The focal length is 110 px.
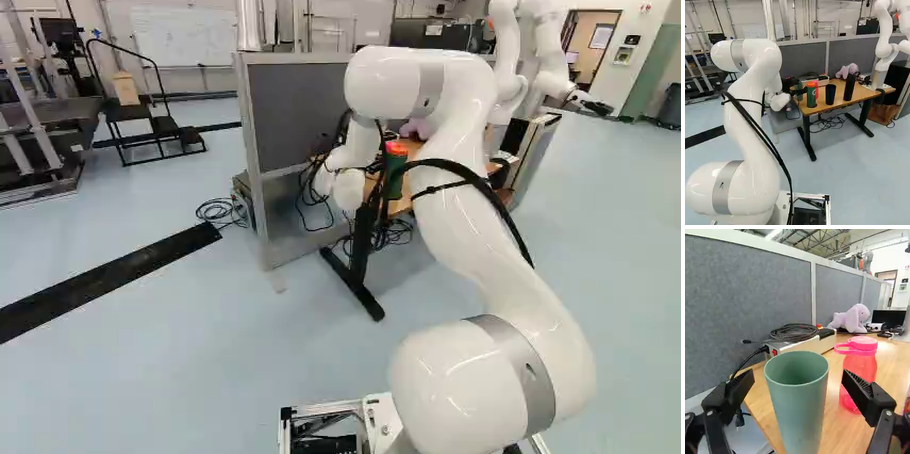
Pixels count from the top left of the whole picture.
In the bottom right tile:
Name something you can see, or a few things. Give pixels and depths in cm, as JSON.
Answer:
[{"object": "green cup", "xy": [796, 407], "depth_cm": 12.3}, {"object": "pink bottle", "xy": [860, 370], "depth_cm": 21.2}]

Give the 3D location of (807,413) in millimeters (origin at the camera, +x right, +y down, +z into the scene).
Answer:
(12, 86, 130)

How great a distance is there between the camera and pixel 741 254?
0.407 meters

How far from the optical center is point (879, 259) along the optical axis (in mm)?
4789

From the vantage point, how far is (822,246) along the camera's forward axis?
569.0 centimetres

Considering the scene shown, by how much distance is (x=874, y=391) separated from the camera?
11.5 centimetres

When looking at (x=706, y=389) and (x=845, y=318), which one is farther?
(x=845, y=318)

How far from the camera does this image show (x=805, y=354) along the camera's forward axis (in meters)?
0.187

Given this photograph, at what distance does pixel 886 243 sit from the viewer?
425.2 centimetres

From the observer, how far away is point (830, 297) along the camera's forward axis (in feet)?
2.757

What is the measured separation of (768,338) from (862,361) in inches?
16.82

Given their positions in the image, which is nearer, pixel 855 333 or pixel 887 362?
pixel 887 362

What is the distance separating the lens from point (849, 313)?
72.2 centimetres

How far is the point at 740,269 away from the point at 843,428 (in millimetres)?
563

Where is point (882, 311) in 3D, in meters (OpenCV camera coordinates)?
(0.897, -0.313, 1.179)

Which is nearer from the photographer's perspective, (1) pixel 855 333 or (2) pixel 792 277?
(2) pixel 792 277

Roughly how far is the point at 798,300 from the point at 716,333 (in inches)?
16.62

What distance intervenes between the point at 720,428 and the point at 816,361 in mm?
135
